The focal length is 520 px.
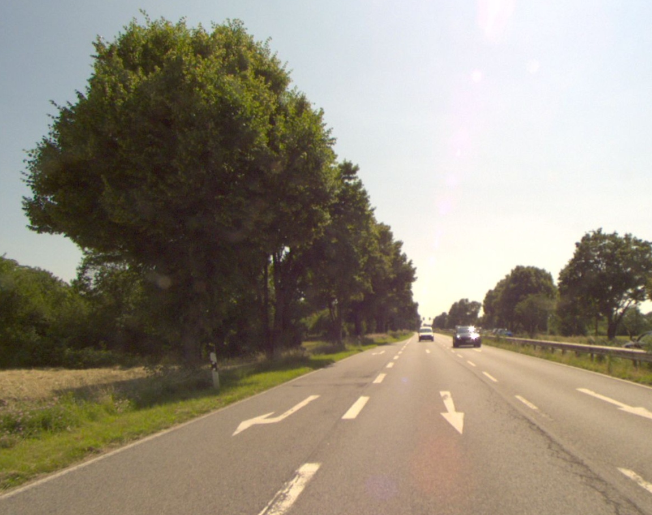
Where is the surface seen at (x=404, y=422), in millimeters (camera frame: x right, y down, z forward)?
(1436, 2924, 8791)

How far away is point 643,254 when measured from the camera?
46644 mm

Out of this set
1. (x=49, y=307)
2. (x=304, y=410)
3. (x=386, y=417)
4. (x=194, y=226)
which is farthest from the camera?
(x=49, y=307)

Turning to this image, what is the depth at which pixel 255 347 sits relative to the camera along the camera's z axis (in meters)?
42.0

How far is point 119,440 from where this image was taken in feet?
26.1

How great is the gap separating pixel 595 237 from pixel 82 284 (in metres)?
49.4

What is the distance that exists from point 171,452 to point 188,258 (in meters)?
12.4

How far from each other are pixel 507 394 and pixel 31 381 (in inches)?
1091

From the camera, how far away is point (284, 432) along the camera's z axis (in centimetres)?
865

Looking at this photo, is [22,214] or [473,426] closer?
[473,426]

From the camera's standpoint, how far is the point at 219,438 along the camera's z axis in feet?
27.3

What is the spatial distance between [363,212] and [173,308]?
34.4 feet

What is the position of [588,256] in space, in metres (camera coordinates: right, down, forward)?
(26.66, -0.27, 48.54)

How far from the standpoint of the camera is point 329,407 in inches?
441

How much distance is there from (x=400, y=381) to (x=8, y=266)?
39246mm

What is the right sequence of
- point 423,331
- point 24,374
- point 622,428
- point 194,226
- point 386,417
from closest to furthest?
point 622,428 < point 386,417 < point 194,226 < point 24,374 < point 423,331

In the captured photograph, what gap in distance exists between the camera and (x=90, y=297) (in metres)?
44.0

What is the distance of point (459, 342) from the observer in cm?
3826

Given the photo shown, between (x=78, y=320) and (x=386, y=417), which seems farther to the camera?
(x=78, y=320)

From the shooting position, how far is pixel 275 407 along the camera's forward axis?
11.5m

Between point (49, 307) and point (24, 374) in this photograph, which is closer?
point (24, 374)

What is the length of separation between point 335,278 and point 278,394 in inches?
673

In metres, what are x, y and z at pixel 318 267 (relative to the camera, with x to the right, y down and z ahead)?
(-0.14, 0.69, 30.89)
